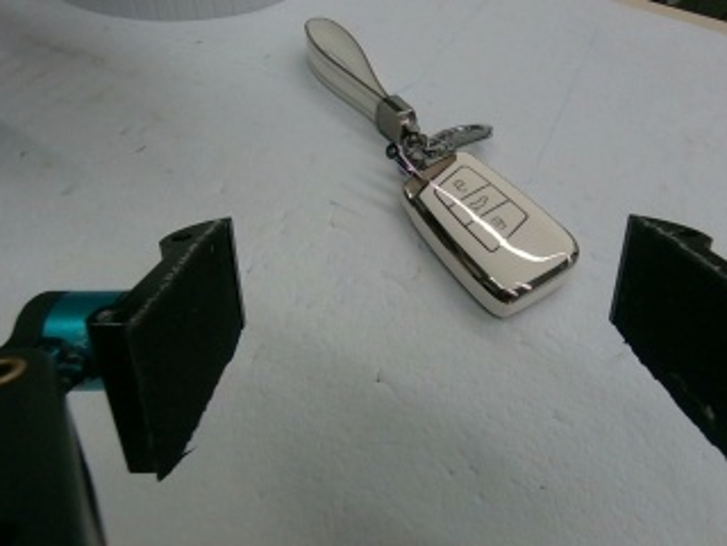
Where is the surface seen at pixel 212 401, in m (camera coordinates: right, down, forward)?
(-0.042, 0.036, 0.141)

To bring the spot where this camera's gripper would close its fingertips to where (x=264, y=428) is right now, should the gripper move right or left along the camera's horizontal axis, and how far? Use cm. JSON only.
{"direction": "left", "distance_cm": 4.1}

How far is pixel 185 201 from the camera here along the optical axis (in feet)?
0.618

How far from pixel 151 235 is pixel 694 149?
0.238 metres

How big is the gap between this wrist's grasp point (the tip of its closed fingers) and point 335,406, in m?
0.048

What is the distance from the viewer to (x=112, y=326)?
0.067 metres

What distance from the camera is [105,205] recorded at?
18.5 centimetres

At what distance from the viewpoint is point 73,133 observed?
210 mm

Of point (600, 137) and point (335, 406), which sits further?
point (600, 137)

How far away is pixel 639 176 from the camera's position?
8.19 inches

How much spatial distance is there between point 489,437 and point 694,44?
0.289m

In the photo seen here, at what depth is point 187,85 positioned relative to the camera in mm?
235

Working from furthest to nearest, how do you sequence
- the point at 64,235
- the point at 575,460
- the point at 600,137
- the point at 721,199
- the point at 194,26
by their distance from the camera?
the point at 194,26, the point at 600,137, the point at 721,199, the point at 64,235, the point at 575,460

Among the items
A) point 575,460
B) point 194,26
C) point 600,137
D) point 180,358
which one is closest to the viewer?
point 180,358

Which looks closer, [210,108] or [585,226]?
[585,226]

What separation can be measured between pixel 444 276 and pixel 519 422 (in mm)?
55

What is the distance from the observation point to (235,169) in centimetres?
20.0

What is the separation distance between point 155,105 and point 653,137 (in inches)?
9.06

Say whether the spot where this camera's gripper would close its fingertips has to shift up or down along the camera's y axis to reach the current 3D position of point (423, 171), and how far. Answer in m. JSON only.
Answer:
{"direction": "up", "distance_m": 0.044}

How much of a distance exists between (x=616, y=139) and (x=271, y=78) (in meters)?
0.167

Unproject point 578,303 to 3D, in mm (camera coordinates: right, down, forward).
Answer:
(73, 10, 165)

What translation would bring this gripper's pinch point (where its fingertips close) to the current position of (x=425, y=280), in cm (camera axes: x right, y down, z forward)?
(0.7, -0.4, 5.7)

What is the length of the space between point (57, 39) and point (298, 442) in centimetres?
24.5

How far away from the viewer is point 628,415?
141 millimetres

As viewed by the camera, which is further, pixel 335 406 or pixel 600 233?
pixel 600 233

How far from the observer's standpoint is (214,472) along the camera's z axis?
0.129 meters

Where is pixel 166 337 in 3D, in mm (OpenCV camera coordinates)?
(-30, 10, 76)
